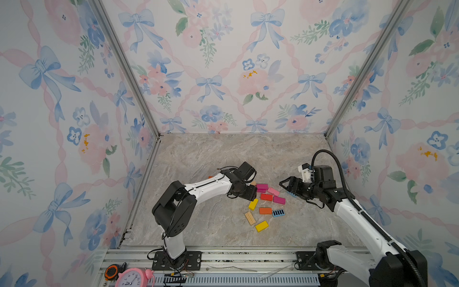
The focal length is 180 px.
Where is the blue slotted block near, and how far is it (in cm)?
(280, 212), 88.2 cm
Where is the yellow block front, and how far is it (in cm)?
(264, 225), 85.2 cm
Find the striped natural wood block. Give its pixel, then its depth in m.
(250, 219), 0.861 m
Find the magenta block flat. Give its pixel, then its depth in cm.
(276, 199), 93.5 cm
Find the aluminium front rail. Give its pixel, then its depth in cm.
(276, 263), 76.8 cm
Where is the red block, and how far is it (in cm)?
(265, 196), 94.6 cm
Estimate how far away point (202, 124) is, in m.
1.21
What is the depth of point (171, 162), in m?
1.09
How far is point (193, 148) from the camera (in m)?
1.16
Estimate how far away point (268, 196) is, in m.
0.95
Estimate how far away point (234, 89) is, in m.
1.02
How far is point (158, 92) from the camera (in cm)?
102.8
